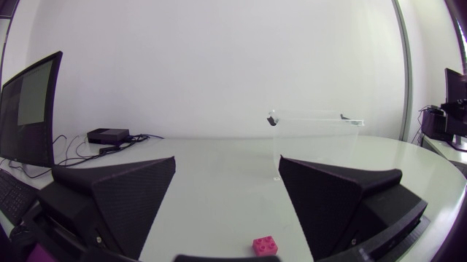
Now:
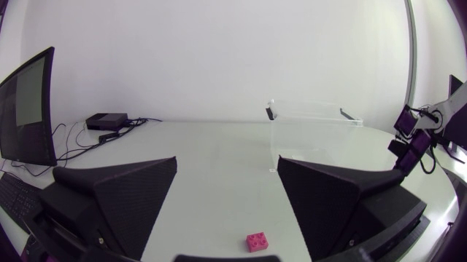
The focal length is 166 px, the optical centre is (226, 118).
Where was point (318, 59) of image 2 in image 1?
[315, 72]
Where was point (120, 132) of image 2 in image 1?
[120, 146]
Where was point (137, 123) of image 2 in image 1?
[138, 139]
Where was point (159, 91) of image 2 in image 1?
[161, 108]
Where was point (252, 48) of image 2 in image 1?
[251, 65]
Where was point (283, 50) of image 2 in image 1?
[281, 66]
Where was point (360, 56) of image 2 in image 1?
[356, 66]
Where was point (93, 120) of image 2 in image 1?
[95, 133]
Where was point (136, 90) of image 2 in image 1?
[138, 107]
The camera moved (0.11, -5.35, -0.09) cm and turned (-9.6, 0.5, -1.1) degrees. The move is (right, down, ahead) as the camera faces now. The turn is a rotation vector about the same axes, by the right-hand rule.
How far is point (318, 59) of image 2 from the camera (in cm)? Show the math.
Match in image 1: (315, 72)
Lens distortion: too large to triangulate
Estimated depth: about 70.8 cm
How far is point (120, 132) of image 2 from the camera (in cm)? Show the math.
Match in image 1: (120, 146)
Lens distortion: too large to triangulate
Estimated depth: about 66.7 cm
